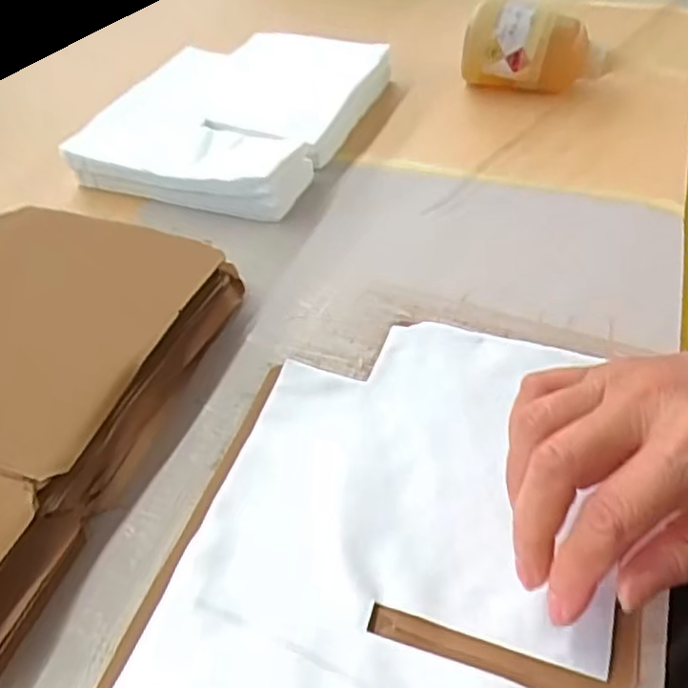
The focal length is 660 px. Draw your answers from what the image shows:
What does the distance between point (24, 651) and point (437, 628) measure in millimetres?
167

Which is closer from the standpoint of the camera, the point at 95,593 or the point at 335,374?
the point at 95,593

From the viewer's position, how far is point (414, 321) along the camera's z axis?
0.388 m

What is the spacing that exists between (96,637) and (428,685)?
0.445 feet

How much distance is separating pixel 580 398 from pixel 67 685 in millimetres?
229

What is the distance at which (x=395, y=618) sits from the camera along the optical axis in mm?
268

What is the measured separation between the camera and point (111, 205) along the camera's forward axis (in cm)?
49.5

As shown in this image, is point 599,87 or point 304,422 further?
point 599,87

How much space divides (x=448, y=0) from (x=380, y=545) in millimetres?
653

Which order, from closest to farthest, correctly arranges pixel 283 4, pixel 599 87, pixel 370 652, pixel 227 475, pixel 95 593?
1. pixel 370 652
2. pixel 95 593
3. pixel 227 475
4. pixel 599 87
5. pixel 283 4

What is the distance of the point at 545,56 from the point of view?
1.721 ft

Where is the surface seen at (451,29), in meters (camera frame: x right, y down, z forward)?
(0.128, -0.375, 0.790)

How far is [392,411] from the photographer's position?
1.103 ft

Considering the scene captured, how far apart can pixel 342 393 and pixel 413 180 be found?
0.198 m

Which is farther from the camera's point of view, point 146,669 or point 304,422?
point 304,422

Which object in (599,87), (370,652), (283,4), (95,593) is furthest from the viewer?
(283,4)

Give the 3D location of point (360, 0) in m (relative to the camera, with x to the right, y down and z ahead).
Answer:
(0.020, -0.407, 0.787)

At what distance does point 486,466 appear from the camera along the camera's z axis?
12.24 inches

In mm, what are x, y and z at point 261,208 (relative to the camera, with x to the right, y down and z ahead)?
(-56, -91, 447)

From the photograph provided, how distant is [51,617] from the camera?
0.279 m

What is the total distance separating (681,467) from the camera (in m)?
0.224

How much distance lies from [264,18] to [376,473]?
745 mm

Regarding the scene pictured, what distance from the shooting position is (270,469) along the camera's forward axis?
322 millimetres
